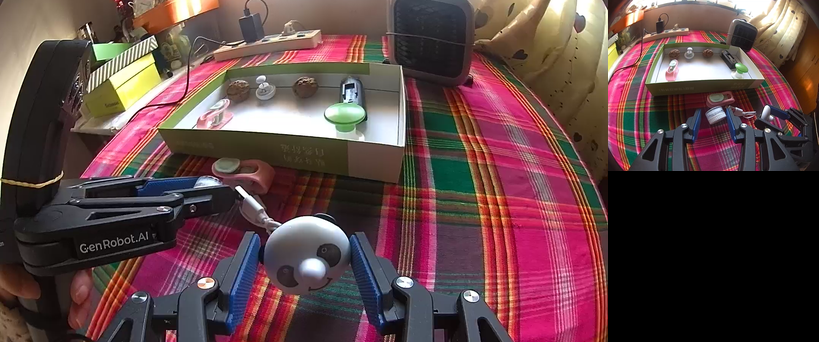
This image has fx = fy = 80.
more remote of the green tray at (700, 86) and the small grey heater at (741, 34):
small grey heater
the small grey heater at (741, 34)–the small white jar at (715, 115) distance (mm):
294
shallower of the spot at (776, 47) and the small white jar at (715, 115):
small white jar at (715, 115)
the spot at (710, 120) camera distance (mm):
103
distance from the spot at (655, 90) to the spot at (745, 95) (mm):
174
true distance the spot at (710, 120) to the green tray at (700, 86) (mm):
55
